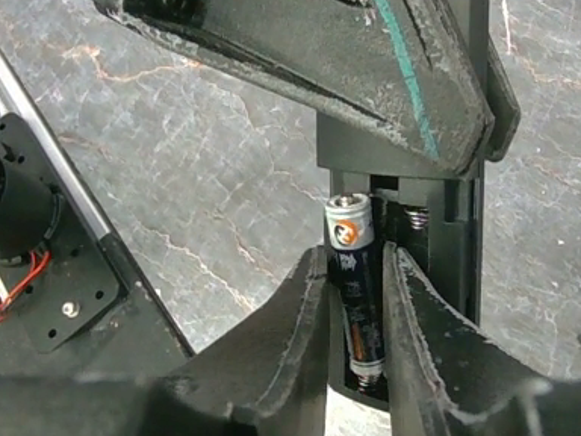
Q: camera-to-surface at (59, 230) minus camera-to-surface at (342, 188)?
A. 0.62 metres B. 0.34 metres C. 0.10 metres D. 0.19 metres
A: B
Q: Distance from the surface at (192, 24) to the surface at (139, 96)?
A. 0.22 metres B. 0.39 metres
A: B
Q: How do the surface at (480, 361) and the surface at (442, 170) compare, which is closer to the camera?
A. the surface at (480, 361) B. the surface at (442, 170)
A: A
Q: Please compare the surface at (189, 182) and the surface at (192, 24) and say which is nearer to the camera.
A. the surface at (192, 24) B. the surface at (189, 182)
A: A
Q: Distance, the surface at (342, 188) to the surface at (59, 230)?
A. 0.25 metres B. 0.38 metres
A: B
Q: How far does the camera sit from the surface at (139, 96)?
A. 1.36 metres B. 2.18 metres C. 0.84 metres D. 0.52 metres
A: D
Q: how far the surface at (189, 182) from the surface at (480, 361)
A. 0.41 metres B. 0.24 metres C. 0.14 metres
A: A
